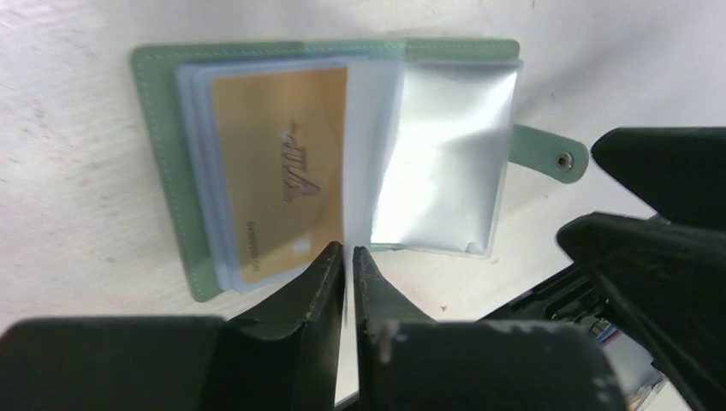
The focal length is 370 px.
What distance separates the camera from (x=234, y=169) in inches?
5.65

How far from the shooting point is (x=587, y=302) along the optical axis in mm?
369

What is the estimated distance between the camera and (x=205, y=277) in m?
0.167

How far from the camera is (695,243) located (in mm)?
85

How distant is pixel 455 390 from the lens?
2.9 centimetres

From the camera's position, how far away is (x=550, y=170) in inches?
7.33

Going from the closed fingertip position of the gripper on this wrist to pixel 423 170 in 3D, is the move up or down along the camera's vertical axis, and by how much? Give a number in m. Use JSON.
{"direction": "up", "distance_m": 0.036}

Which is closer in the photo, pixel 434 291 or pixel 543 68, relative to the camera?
pixel 543 68

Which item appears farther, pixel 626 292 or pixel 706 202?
pixel 706 202

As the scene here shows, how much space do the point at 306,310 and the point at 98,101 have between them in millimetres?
101

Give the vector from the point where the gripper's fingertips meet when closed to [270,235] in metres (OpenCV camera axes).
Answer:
(-0.034, -0.006, 0.011)

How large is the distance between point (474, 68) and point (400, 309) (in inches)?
5.41

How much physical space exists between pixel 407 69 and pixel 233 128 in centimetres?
8.0

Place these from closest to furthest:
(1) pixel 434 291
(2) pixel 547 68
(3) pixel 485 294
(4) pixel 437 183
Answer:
(4) pixel 437 183 < (2) pixel 547 68 < (1) pixel 434 291 < (3) pixel 485 294

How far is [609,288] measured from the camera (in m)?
0.103

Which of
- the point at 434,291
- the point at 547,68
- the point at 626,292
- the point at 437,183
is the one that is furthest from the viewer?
the point at 434,291

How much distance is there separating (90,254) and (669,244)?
0.609ft

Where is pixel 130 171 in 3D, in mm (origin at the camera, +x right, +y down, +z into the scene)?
(-84, -14, 133)

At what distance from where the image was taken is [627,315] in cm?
10.3

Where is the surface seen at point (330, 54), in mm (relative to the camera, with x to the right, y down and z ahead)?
(-12, -62, 147)

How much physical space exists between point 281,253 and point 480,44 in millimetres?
136

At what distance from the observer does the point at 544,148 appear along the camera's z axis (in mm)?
189

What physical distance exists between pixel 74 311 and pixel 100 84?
0.092m

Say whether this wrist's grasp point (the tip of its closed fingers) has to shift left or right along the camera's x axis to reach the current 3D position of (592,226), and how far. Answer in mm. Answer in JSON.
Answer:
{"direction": "right", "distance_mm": 66}

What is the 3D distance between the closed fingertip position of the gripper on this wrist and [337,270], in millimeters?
26

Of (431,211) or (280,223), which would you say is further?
(431,211)

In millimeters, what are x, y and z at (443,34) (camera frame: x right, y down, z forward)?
(37, -79, 166)
